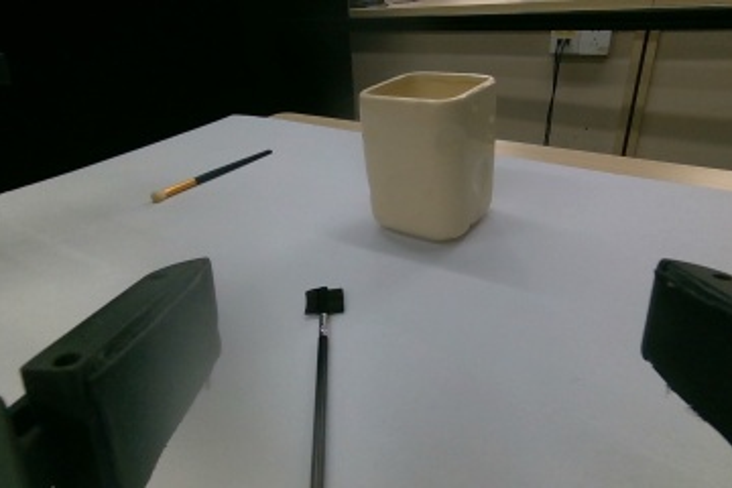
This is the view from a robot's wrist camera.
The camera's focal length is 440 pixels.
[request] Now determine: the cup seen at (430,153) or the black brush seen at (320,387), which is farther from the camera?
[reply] The cup
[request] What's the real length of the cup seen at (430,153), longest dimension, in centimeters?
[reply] 13.7cm
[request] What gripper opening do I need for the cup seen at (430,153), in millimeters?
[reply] 97mm
